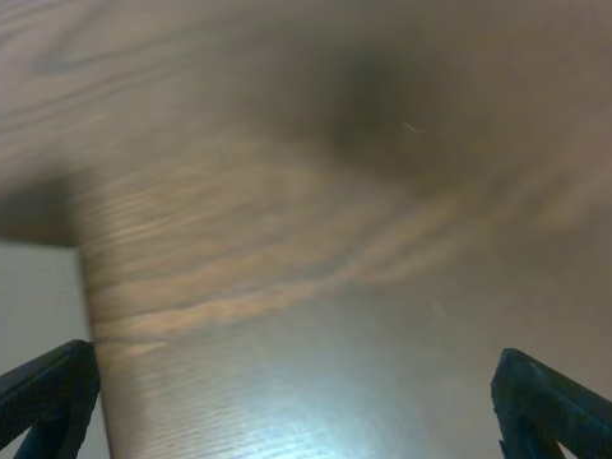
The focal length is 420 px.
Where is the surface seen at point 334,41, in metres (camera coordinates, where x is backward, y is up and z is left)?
(-0.296, 0.135, -0.020)

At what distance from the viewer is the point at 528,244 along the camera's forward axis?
0.861 feet

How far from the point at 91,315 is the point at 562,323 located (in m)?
0.32

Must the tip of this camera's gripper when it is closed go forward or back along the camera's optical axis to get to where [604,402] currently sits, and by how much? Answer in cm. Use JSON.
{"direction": "back", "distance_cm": 2.6}

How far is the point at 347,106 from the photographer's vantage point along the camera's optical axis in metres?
0.29

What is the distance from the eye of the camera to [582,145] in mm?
265

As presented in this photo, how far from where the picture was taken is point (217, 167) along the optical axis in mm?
296

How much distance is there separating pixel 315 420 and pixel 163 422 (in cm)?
10.5

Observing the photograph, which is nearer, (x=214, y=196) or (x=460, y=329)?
(x=460, y=329)

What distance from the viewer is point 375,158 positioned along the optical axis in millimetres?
282

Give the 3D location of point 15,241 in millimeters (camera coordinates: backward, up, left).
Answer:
(-311, -9, 226)

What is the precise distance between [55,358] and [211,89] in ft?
0.85

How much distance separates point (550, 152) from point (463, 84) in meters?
0.07

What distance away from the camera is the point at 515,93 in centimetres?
27.5

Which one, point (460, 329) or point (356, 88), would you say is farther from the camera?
point (356, 88)

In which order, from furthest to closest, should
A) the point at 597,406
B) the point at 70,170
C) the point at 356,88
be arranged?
1. the point at 70,170
2. the point at 356,88
3. the point at 597,406

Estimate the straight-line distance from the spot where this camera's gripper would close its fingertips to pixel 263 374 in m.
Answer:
0.19

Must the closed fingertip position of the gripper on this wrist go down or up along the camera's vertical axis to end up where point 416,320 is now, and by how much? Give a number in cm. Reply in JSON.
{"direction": "down", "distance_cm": 2.3}

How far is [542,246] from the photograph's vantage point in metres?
0.26

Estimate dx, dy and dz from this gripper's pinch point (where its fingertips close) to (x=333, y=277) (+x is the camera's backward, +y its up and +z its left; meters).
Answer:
(-0.181, 0.003, -0.022)

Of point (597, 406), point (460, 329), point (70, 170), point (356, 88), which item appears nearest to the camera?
point (597, 406)

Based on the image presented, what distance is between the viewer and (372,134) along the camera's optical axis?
28.4 cm

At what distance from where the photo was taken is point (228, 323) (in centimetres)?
28.1

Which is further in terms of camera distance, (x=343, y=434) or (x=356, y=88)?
(x=356, y=88)

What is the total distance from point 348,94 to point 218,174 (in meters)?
0.11

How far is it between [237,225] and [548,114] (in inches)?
8.54

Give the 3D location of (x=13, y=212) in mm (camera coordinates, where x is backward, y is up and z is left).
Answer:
(-314, 14, 231)
